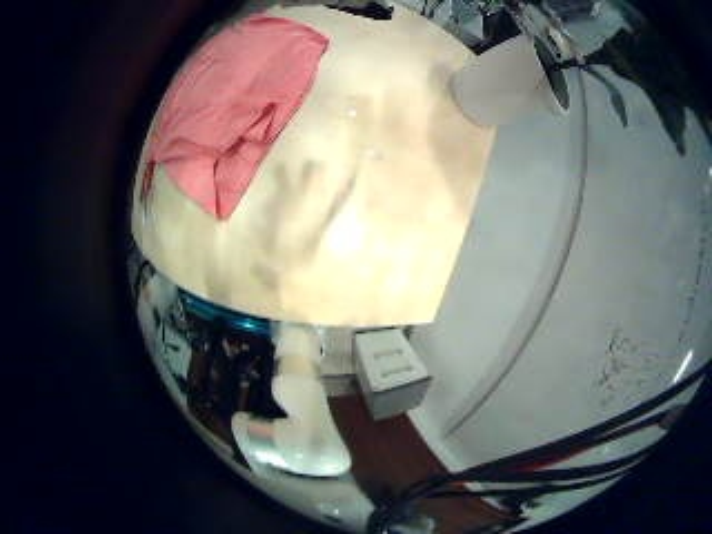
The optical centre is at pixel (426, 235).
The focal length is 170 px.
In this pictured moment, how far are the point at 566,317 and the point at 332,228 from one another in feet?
2.732

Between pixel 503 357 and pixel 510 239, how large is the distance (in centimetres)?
60.0

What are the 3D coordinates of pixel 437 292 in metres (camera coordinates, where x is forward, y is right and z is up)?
(0.431, 0.026, -0.153)

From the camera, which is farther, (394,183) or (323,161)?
(394,183)

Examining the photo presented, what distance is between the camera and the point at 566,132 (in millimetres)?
562

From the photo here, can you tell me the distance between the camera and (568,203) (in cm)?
56.8

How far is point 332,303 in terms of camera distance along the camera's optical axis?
11.55 inches

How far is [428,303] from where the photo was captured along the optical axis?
425 millimetres

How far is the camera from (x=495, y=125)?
13.50 inches

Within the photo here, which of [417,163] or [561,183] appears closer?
[417,163]

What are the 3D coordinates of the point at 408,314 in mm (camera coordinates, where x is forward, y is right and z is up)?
(399, -48, -203)

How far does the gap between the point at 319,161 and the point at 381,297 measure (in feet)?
0.960

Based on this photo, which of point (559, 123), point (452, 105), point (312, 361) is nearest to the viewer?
point (312, 361)

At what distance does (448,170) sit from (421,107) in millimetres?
145

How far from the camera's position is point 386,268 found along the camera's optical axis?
33.8 centimetres

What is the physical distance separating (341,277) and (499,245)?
2.449 ft

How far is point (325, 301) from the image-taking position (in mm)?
285

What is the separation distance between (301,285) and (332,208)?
0.515 feet

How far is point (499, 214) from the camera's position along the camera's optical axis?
835 mm

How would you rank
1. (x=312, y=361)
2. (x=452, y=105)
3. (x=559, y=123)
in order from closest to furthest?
(x=312, y=361) → (x=452, y=105) → (x=559, y=123)

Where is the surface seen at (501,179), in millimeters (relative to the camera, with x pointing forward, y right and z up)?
(846, 409, 308)

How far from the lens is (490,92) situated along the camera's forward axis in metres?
0.239

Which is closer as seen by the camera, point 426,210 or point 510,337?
point 426,210
